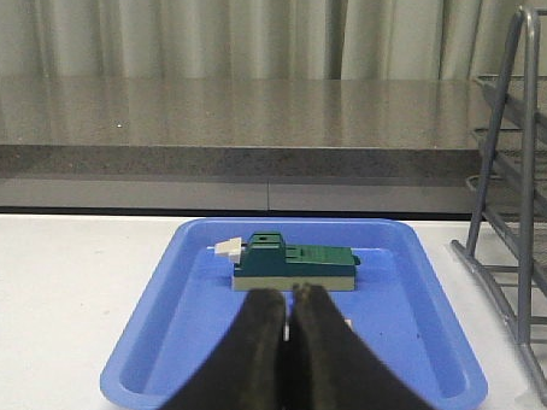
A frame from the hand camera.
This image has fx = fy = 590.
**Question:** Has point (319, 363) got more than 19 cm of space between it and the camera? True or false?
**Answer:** False.

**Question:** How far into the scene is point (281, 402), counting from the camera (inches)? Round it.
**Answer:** Point (281, 402) sits about 4 in away.

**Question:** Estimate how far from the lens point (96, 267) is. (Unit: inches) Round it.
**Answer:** It's roughly 25 in from the lens.

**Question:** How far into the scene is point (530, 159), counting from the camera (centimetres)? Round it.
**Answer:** The camera is 44 cm from point (530, 159).

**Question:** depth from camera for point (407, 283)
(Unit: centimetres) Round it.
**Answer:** Its depth is about 57 cm.

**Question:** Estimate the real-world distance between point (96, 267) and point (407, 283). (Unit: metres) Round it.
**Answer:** Around 0.33 m, point to point.

